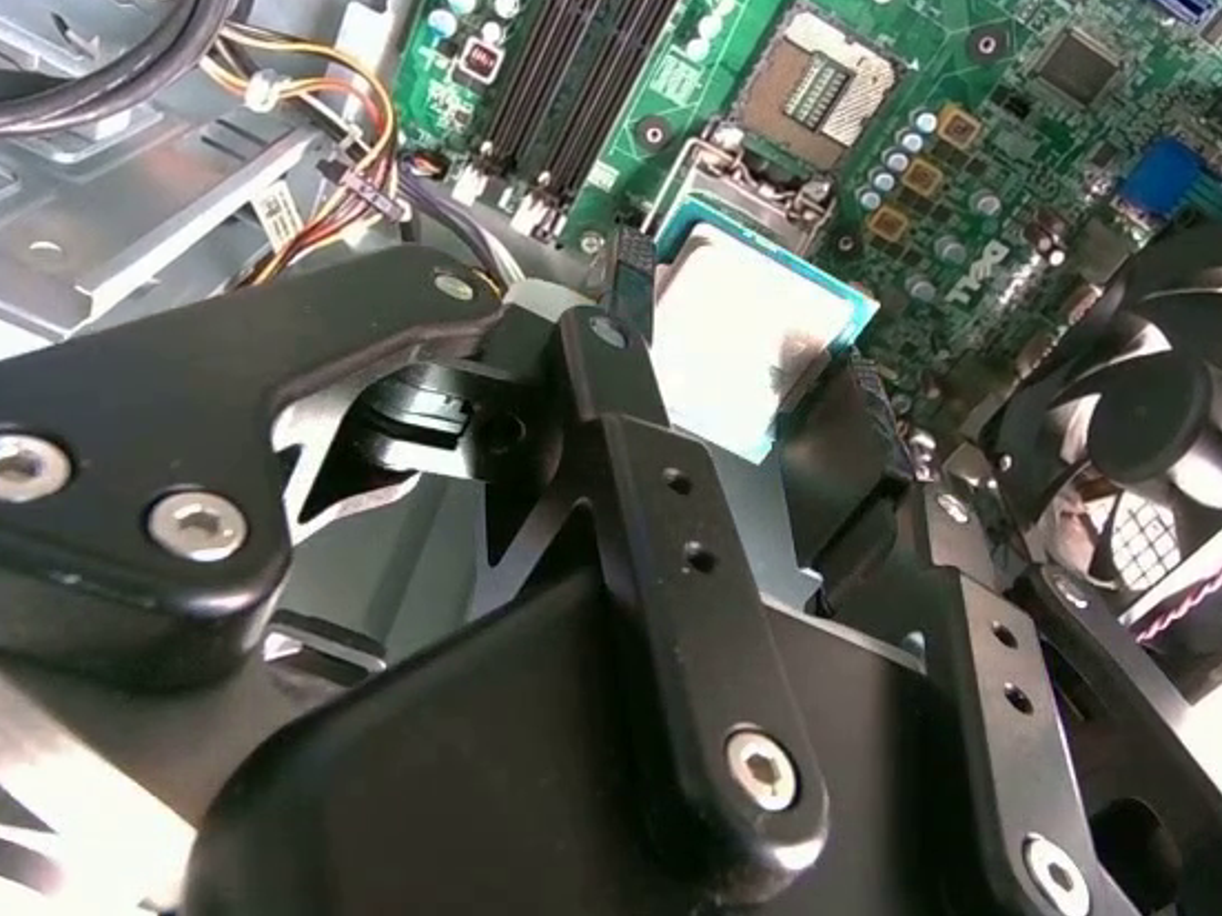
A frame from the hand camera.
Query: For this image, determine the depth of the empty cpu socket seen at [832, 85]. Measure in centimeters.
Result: 27.1 centimeters
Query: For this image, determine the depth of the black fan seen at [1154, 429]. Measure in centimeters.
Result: 21.6 centimeters
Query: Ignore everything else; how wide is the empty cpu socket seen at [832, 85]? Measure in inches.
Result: 1.6 inches
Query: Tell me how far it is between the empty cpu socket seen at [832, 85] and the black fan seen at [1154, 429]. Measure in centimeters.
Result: 13.8 centimeters
